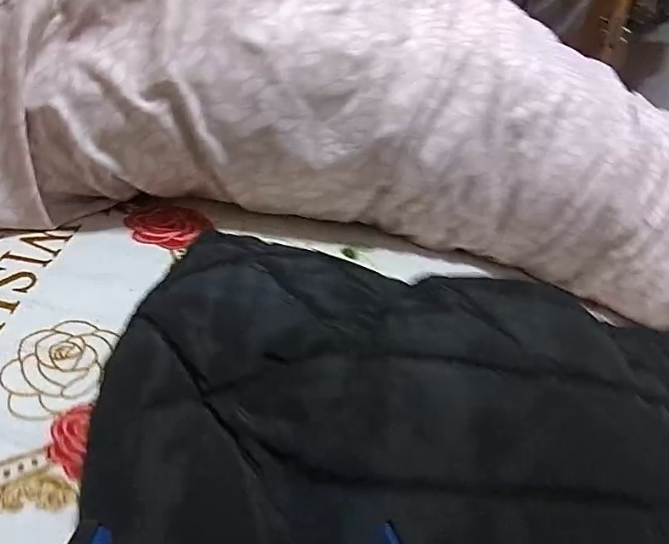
<question>Find the depth of the black quilted puffer jacket located at (418, 454). [mm] Roughly is fine.</question>
<answer>230</answer>
<question>Does the rolled pale pink duvet located at (292, 108) sit beyond the 200mm mark from the camera?</question>
<answer>yes</answer>
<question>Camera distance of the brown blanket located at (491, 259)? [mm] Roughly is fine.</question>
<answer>not in this picture</answer>
